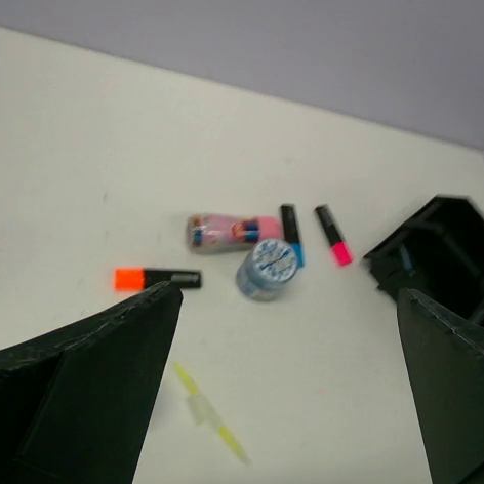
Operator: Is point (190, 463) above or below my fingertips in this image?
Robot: Below.
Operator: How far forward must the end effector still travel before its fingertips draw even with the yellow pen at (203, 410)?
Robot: 6.9 cm.
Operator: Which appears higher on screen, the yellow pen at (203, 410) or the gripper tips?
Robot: The gripper tips.
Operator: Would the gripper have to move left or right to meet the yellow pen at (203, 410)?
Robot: Left.
